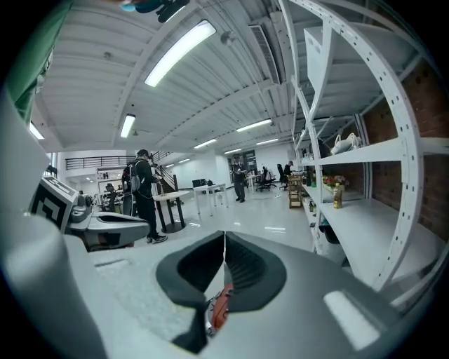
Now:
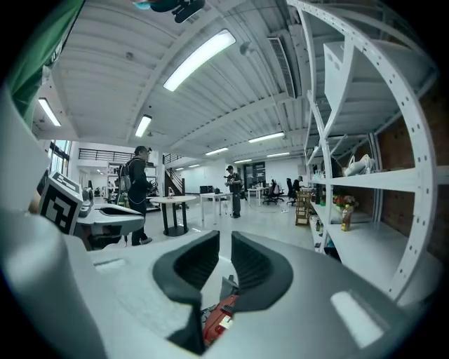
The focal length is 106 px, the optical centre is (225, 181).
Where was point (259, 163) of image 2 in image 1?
[249, 152]
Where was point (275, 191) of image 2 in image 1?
[267, 178]
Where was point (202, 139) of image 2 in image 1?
[189, 133]
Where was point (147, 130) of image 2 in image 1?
[132, 130]
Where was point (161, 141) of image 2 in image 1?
[147, 139]
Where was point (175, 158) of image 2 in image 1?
[164, 155]
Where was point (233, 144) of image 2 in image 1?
[221, 134]
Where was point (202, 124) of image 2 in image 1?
[188, 117]
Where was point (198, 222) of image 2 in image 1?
[194, 216]
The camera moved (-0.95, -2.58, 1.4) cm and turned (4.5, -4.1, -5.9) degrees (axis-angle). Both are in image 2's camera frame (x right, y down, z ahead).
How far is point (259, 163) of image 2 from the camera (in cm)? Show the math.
Match in image 1: (249, 152)
Lens distortion: small
With the camera's turn undone = (249, 152) rotated by (-4.5, 4.1, 5.9) degrees = (259, 163)
Shift in x = 259 - 259 = 0 px, too small to triangulate
Depth ≈ 494.4 cm
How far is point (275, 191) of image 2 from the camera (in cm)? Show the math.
Match in image 1: (267, 178)
Lens distortion: small
With the camera's turn undone = (267, 178) rotated by (-4.5, 4.1, 5.9) degrees = (276, 191)
Shift in x = 276 - 275 = 1 px, too small to triangulate
Depth ≈ 454.4 cm
